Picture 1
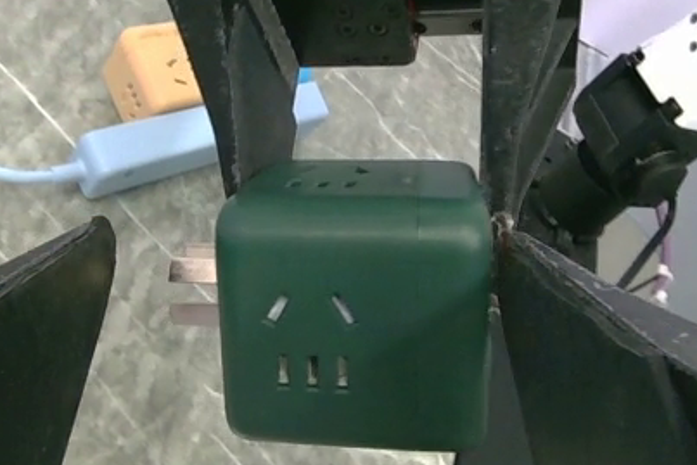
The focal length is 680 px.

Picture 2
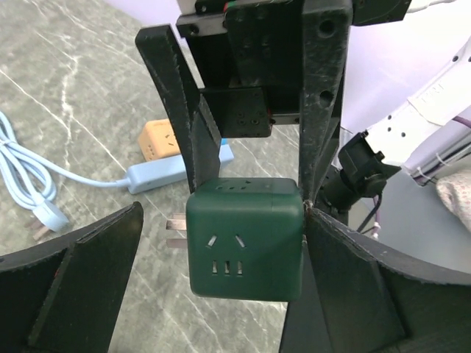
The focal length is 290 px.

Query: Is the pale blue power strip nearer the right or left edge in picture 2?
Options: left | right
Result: left
